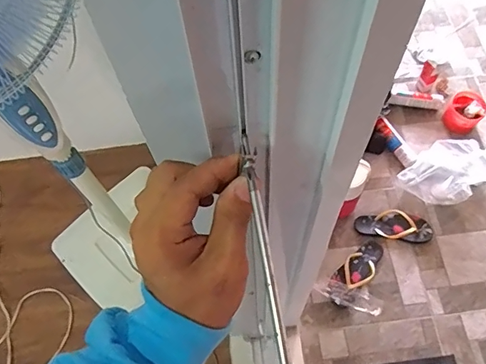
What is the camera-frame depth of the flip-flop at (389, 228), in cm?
135.3
